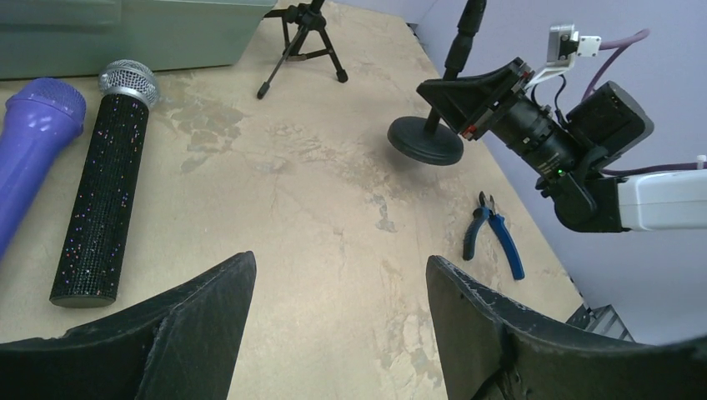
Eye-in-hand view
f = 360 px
**Question:** depth from camera for the black silver-headed microphone at x=100, y=192
I need it in cm. Return JSON.
**Answer:** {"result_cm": 28.4}

**Question:** Of the two, the purple microphone at x=33, y=150 and the point at x=639, y=147, which is closest to the camera? Return JSON.
**Answer:** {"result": "purple microphone at x=33, y=150"}

**Question:** What's the depth to the point at x=573, y=102 (cm)? Return JSON.
**Answer:** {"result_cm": 65.2}

**Question:** Please report the distance between the lens and the point at x=373, y=271. I need it in cm. Return JSON.
**Answer:** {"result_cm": 43.2}

**Question:** Depth to the point at x=518, y=323, please. I need it in cm. Return JSON.
**Answer:** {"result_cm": 7.7}

**Question:** Where along the depth axis is the point at x=145, y=328, counting from the camera (cm)? Return JSON.
**Answer:** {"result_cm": 7.3}

**Question:** How far away from the viewer does the point at x=367, y=221 sit (cm)? Return JSON.
**Answer:** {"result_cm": 46.5}

**Question:** Distance of the point at x=198, y=105 from the lens (cm)? Return JSON.
**Answer:** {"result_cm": 41.6}

